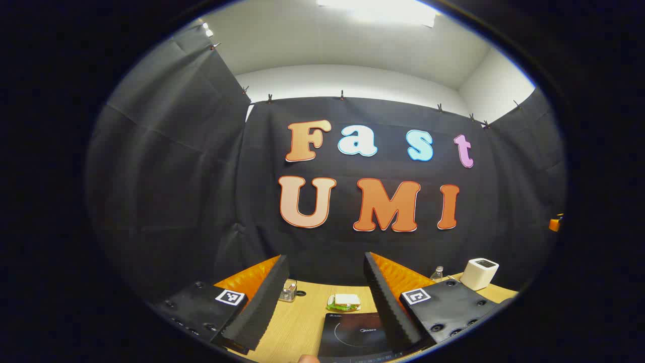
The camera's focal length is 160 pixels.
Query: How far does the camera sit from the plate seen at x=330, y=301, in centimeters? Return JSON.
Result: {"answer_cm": 51.7}
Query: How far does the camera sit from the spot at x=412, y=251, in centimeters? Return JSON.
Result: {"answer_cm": 72.1}
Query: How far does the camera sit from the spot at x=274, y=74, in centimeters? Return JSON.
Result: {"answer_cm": 161.4}
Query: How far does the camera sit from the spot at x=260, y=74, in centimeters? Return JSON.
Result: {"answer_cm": 163.5}
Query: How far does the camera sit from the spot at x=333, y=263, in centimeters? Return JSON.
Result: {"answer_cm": 76.8}
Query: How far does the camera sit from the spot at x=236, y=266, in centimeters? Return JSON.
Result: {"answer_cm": 69.5}
